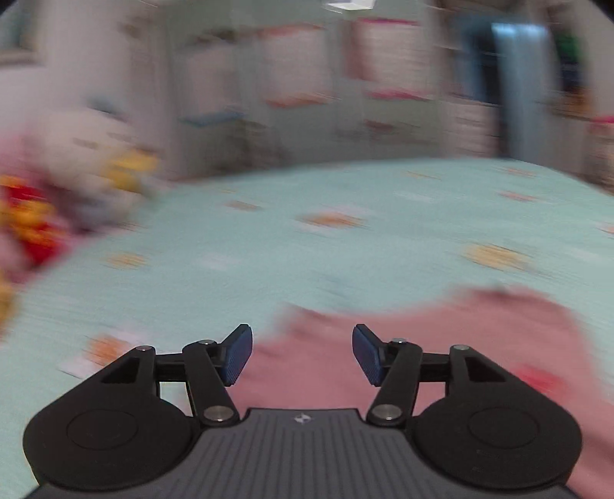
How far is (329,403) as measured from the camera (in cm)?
22.6

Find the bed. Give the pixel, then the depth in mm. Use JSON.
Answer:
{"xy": [345, 249], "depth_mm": 482}

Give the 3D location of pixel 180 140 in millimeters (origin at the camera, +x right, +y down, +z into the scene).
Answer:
(-984, -973, 2017)

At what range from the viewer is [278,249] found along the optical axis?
1.701ft

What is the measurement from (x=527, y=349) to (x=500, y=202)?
51.2cm

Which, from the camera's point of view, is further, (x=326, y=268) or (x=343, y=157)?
(x=343, y=157)

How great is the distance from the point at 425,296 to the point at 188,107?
224.8cm

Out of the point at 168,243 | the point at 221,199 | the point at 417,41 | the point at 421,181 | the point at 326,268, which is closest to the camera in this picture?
the point at 326,268

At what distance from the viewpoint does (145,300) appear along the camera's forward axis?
41.8 centimetres

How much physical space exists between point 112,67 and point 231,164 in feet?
4.006

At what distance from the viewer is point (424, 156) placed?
6.299 feet

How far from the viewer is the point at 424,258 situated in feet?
1.374

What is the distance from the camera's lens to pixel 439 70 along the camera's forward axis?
158.6 centimetres

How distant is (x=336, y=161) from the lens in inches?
79.81

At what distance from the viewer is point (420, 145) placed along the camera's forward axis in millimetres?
1889

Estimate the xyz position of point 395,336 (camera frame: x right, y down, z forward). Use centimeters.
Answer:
(9.9, 8.0, 28.7)

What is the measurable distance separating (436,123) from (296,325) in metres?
2.090

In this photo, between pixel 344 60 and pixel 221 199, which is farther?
pixel 344 60
